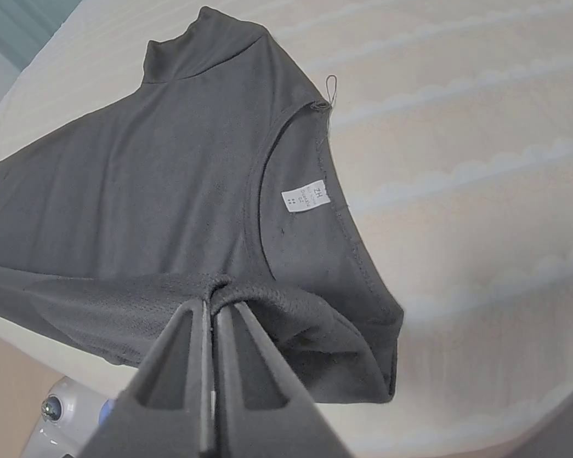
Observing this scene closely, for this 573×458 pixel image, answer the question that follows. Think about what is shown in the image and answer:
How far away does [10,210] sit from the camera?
31.4 cm

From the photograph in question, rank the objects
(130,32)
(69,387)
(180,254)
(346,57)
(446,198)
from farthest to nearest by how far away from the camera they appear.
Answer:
(130,32)
(69,387)
(346,57)
(180,254)
(446,198)

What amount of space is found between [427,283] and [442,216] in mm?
44

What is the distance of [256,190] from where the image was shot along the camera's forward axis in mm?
221

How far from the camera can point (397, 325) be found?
0.555ft

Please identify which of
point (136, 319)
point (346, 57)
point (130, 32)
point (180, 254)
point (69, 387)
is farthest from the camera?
point (130, 32)

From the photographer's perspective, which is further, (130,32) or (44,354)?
(130,32)

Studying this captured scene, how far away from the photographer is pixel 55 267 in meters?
0.24

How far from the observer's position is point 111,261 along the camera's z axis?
0.751 feet

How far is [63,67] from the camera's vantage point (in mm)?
494

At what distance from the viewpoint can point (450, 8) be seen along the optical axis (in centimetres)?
23.6

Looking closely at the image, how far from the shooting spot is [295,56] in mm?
270

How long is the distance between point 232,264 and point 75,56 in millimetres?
726

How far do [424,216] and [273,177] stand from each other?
0.11 meters

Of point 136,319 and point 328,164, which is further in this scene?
point 328,164

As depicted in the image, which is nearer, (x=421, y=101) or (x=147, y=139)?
(x=421, y=101)

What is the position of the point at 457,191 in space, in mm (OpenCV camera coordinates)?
(117, -20, 187)

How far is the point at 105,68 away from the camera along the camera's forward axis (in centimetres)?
39.9

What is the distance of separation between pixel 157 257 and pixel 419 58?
29.0 centimetres

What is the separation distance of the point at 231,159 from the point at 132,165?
121 millimetres

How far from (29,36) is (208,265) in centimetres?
254.4

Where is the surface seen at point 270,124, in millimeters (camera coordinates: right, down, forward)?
(-12, -91, 242)

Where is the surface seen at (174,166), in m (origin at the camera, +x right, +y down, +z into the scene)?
(-0.107, -0.058, 0.256)
